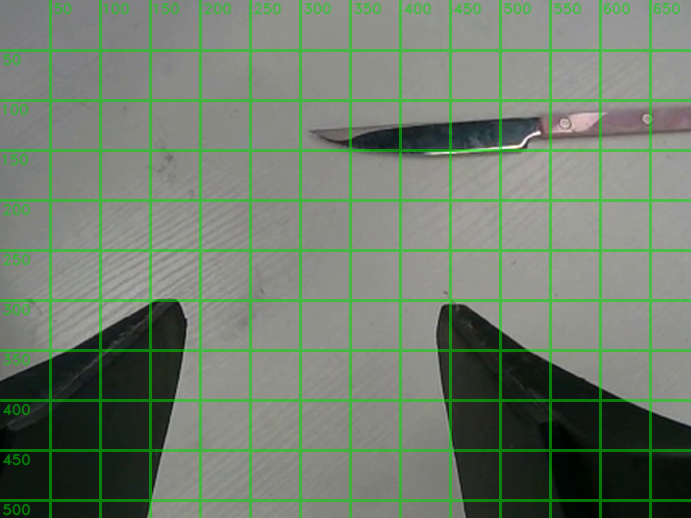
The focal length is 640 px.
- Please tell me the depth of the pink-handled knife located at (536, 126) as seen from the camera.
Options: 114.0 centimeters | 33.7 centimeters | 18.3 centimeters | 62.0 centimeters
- 33.7 centimeters
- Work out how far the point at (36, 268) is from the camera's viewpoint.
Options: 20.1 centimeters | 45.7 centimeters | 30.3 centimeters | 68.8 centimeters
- 30.3 centimeters
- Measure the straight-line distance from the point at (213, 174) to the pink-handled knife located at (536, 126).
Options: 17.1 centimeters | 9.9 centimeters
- 17.1 centimeters
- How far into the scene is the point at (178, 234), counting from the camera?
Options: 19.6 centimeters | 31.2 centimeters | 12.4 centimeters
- 31.2 centimeters
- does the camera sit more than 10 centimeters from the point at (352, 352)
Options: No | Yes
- Yes
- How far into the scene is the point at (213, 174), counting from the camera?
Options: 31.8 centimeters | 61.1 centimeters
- 31.8 centimeters
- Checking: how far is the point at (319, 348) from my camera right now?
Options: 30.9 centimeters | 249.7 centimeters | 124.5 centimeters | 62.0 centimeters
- 30.9 centimeters
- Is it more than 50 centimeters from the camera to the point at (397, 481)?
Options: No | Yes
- No
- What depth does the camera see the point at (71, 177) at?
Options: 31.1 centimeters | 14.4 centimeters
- 31.1 centimeters
